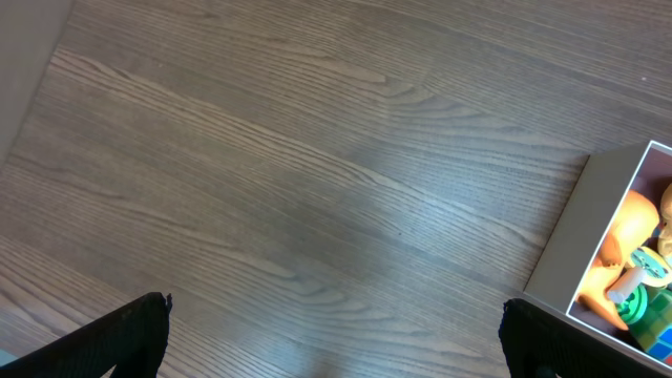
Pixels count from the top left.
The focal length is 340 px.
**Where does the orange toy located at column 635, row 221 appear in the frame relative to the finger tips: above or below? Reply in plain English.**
The orange toy located at column 635, row 221 appears above the finger tips in the frame.

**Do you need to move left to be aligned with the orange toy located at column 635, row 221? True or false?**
false

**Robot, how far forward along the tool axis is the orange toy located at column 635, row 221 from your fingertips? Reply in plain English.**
About 23.3 centimetres.

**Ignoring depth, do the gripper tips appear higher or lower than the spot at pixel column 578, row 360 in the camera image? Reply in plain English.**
In the camera image, the gripper tips appear higher than the spot at pixel column 578, row 360.

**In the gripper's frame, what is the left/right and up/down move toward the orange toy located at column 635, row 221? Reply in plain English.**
Move 31.2 centimetres right and 11.2 centimetres down.

